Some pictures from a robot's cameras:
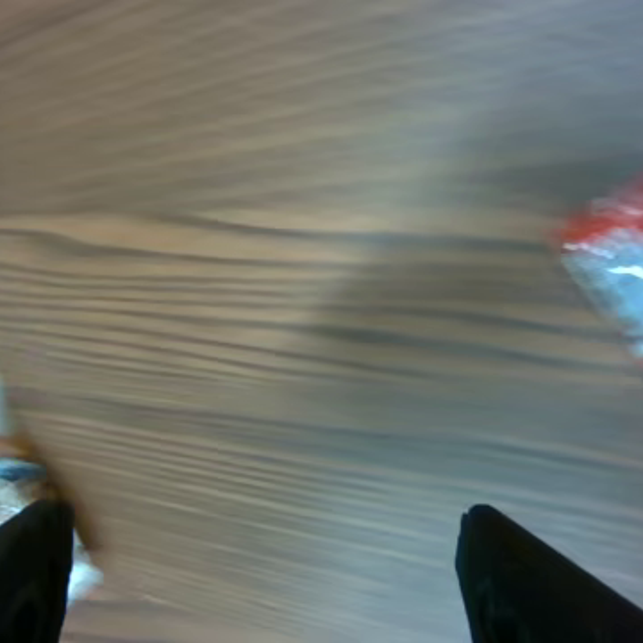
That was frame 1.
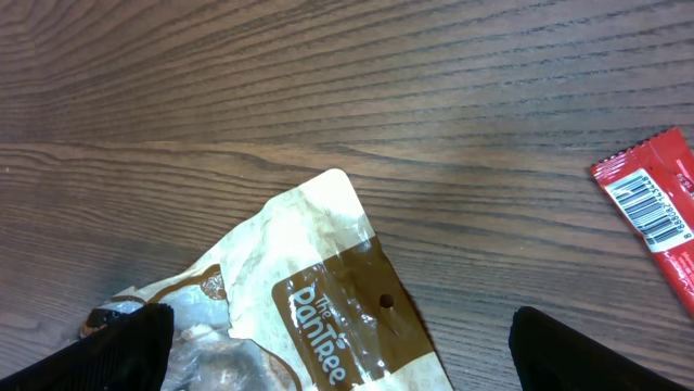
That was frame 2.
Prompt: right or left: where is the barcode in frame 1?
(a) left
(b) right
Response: b

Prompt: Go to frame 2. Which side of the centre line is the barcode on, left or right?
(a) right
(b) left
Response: a

